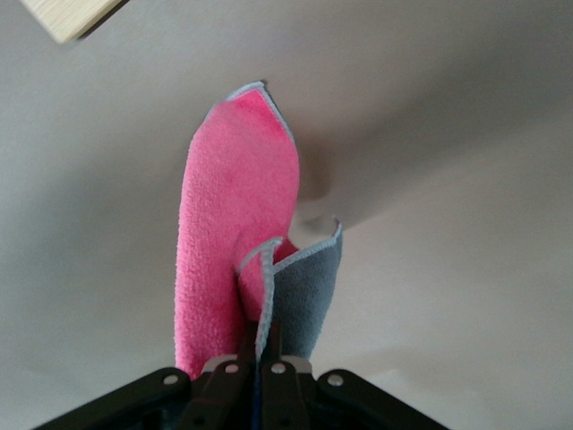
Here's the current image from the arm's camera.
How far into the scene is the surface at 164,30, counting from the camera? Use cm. approximately 26.4 centimeters
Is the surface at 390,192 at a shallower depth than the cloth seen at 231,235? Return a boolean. false
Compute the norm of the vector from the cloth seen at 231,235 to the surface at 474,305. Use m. approximately 0.351 meters
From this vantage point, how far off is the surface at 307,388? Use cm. approximately 11.3 centimeters
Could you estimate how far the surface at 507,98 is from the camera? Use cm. approximately 28.1 centimeters
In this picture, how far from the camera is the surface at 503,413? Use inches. approximately 21.3 inches
